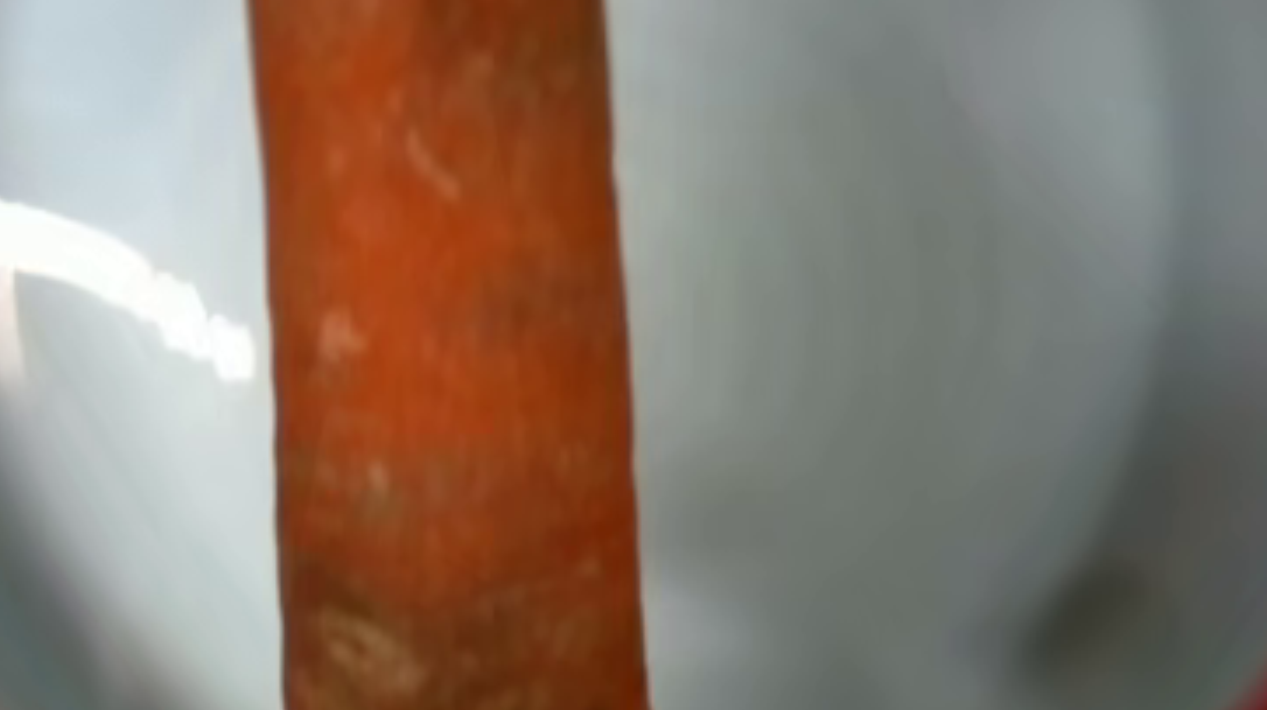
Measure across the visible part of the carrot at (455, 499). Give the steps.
Physical span ≈ 2.4 cm
Edge pixels: (278, 509), (632, 491)
Span in the image = √((632 − 278)² + (509 − 491)²) = 354 px
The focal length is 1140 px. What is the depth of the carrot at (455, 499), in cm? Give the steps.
Distance = focal length × physical span ÷ span in the image = 1140 × 2.4 ÷ 354 = 7.7 cm
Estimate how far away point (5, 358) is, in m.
0.15
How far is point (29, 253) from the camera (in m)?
0.14
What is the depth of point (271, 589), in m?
0.16
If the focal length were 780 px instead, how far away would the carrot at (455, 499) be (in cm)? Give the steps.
Distance = focal length × physical span ÷ span in the image = 780 × 2.4 ÷ 354 = 5.3 cm
